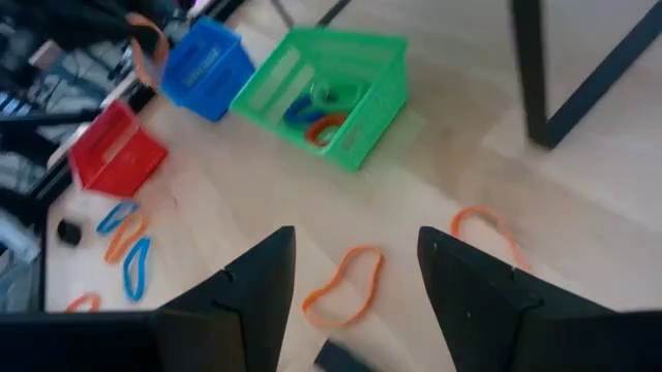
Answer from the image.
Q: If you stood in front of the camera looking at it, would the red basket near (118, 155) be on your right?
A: yes
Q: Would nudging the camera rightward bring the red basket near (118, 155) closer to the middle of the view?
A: no
